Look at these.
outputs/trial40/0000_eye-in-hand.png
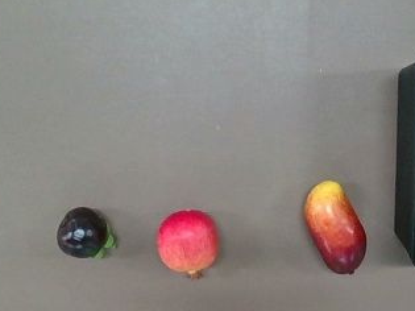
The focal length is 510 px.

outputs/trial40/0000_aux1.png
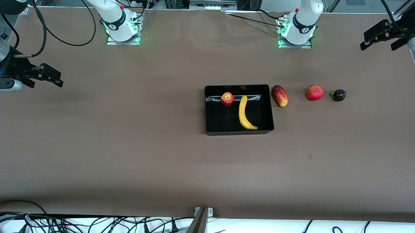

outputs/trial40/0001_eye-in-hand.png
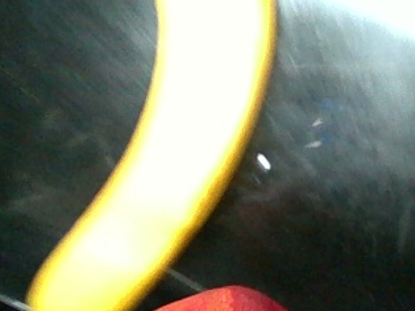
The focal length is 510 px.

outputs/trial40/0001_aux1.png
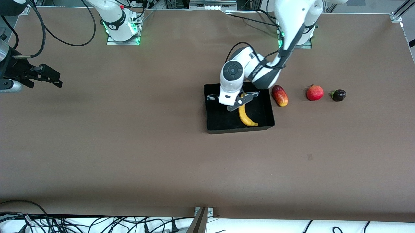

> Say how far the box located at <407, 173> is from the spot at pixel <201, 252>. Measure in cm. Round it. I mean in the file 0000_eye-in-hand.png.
26
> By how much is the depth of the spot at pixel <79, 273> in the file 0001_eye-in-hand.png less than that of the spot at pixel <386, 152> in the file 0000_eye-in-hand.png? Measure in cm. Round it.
44
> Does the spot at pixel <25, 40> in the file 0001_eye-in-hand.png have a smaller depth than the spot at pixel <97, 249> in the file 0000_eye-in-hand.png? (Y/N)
Y
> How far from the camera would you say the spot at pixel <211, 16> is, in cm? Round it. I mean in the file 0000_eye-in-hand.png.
64
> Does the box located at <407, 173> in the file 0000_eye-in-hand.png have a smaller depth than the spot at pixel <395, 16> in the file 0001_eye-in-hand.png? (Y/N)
N
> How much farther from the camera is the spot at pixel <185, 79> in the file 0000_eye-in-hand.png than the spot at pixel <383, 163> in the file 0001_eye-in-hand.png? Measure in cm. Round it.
45
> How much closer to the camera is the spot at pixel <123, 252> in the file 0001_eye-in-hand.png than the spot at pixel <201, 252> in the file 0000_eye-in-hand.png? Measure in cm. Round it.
41
